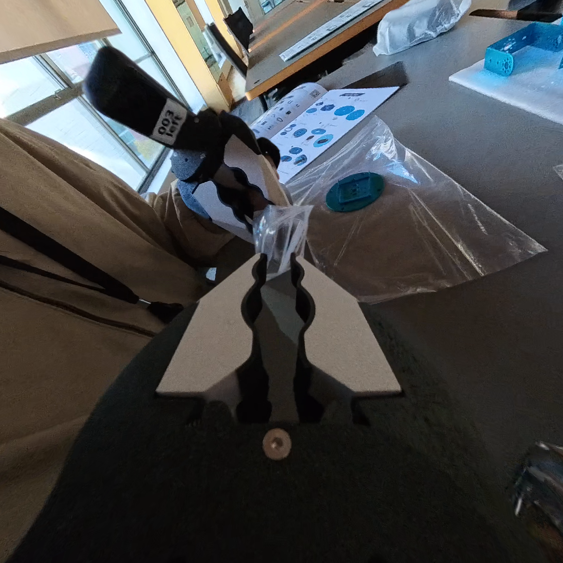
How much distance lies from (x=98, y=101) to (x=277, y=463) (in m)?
0.252

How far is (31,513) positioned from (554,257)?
0.412 m

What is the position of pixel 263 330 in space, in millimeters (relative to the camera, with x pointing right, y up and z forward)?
(-20, -55, 264)

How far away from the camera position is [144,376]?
0.220 ft

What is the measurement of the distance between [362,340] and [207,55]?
581.0 cm

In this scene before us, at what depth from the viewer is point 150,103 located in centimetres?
20.2

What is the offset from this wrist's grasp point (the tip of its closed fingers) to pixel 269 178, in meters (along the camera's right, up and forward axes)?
(-0.009, 0.073, 0.048)

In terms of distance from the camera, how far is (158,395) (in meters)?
0.063

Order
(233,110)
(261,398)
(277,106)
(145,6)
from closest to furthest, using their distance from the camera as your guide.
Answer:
(261,398) → (277,106) → (145,6) → (233,110)

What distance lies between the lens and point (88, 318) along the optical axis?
0.238 metres

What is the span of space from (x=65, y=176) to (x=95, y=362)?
22.9cm

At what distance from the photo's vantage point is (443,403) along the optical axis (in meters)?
0.061

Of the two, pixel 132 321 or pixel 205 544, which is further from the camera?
pixel 132 321

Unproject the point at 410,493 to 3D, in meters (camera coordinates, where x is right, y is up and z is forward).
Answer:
(0.023, -0.038, 0.043)

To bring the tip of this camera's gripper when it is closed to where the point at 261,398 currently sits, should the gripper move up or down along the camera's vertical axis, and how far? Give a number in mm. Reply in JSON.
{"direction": "down", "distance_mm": 123}

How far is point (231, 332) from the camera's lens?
0.082m

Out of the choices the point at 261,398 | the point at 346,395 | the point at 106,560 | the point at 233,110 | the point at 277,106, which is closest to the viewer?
the point at 106,560

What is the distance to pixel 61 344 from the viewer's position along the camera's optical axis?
21.0cm

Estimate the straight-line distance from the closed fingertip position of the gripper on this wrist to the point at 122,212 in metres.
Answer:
0.285

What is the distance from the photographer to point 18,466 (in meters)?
0.160

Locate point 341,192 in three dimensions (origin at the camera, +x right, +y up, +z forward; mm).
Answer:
(86, 128, 340)

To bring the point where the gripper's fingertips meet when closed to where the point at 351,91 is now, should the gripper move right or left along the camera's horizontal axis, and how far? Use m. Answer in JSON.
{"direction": "right", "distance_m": 0.155}

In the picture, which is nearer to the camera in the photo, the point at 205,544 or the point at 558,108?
the point at 205,544

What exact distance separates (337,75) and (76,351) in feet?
2.696

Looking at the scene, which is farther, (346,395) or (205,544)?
(346,395)

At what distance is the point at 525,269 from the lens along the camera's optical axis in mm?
186

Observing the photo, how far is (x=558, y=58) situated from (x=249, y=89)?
3.304ft
